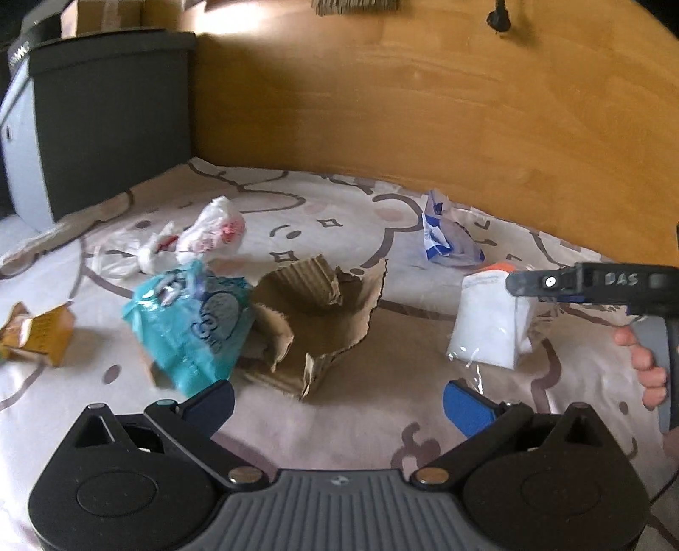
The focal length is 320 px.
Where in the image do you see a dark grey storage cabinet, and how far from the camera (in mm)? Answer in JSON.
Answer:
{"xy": [98, 119], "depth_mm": 358}

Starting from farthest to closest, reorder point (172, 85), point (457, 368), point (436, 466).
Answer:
point (172, 85), point (457, 368), point (436, 466)

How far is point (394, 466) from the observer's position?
0.536ft

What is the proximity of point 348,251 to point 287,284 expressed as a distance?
13.8 centimetres

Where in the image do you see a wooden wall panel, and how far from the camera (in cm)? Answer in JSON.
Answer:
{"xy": [425, 106], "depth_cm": 40.1}

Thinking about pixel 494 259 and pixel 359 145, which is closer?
pixel 494 259

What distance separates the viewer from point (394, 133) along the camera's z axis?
44.6cm

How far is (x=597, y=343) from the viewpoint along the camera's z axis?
24.9 centimetres

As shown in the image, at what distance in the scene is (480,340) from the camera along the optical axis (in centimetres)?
22.7

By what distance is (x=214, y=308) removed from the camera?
198 millimetres

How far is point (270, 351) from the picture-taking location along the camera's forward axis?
0.211 m

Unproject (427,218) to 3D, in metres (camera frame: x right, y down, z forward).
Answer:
(0.093, -0.096, 0.317)

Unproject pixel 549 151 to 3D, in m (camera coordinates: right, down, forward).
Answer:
(0.313, -0.235, 0.352)

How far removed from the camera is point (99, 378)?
187 millimetres

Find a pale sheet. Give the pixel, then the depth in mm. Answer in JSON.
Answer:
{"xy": [340, 221], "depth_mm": 415}

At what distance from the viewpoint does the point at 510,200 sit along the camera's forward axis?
1.392 ft

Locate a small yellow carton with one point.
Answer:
(38, 335)

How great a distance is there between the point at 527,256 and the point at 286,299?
0.336 metres

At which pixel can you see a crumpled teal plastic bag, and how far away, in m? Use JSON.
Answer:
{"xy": [191, 322], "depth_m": 0.191}

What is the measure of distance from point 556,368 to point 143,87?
75.9 cm

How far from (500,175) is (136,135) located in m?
0.652
